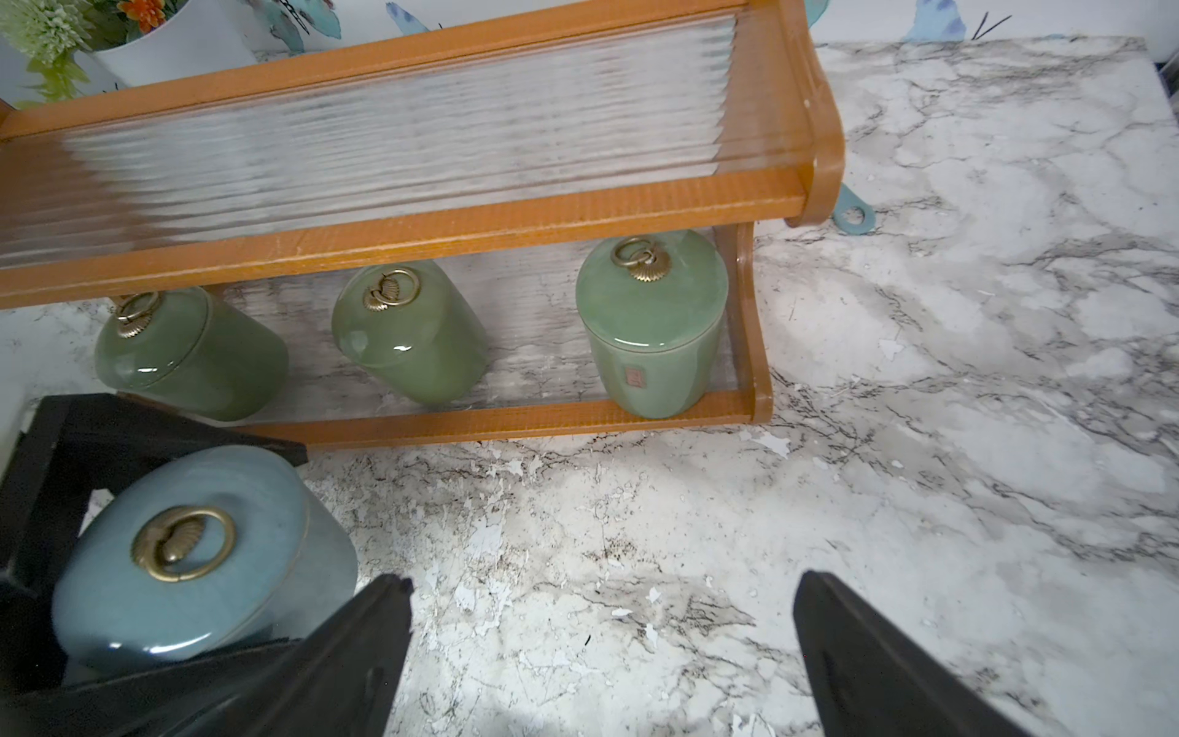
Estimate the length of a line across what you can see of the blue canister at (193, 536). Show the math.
Physical size ≈ 7.1 cm
Endpoints: (178, 459), (216, 647)
Apparent size = √((216 - 178)² + (647 - 459)²) = 192 px
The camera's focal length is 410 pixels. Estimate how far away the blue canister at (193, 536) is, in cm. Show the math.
Depth = focal length · physical size / apparent size = 410 · 7.1 / 192 = 15.2 cm
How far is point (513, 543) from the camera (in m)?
0.28
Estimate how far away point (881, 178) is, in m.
0.34
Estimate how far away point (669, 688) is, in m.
0.23
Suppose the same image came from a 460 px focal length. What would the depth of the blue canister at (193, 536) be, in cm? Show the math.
Depth = focal length · physical size / apparent size = 460 · 7.1 / 192 = 17.0 cm
